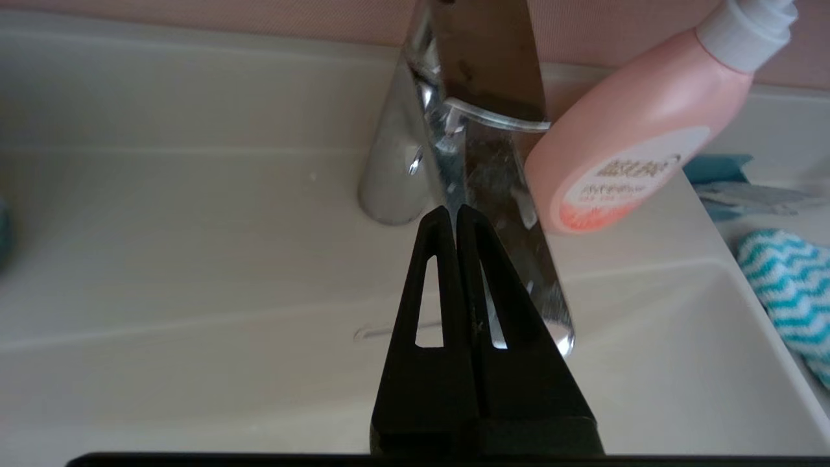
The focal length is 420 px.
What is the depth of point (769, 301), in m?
0.387
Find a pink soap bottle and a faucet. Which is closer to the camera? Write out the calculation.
Pink soap bottle: at (644, 120), depth: about 21.9 cm
Faucet: at (462, 69), depth: about 14.0 cm
Comparison: 14.0 < 21.9
Closer to the camera: faucet
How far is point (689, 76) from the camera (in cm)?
20.3
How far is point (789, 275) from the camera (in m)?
0.392
